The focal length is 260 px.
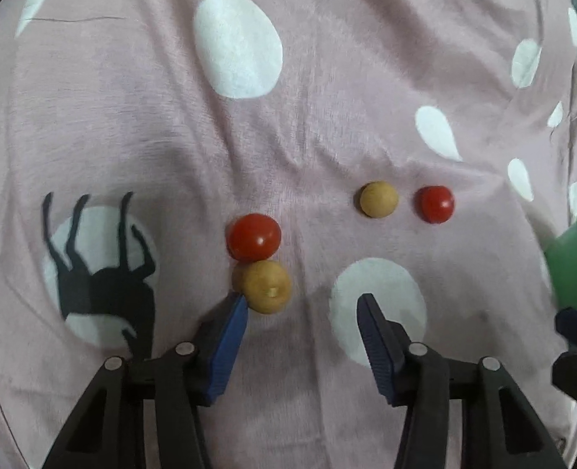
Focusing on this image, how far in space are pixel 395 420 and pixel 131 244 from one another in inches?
6.67

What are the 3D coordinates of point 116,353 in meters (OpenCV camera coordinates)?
(-0.089, 0.060, 0.100)

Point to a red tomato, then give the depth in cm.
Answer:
[254,237], 13.0 cm

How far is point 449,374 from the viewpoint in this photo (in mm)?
59

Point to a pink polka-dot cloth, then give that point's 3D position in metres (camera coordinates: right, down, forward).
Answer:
[306,107], at (0.010, -0.077, 0.142)

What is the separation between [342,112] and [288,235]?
0.286ft

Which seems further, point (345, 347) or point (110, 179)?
point (345, 347)

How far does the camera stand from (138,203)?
0.110 m

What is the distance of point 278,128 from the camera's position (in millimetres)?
138

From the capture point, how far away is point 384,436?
0.103 m

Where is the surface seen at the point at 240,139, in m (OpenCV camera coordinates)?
(-0.027, -0.052, 0.134)

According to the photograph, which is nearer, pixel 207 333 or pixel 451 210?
pixel 207 333

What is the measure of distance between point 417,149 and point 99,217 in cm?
21.4

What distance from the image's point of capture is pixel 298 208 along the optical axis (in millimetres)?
165

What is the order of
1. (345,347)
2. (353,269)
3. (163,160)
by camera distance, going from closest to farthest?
(163,160) → (345,347) → (353,269)

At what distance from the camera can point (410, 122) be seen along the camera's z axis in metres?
0.184

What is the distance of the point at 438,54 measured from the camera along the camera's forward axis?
153 mm

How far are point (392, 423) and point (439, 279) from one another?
104mm

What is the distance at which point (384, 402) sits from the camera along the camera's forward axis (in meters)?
0.115

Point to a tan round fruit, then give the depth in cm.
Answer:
(266, 281), 12.0 cm
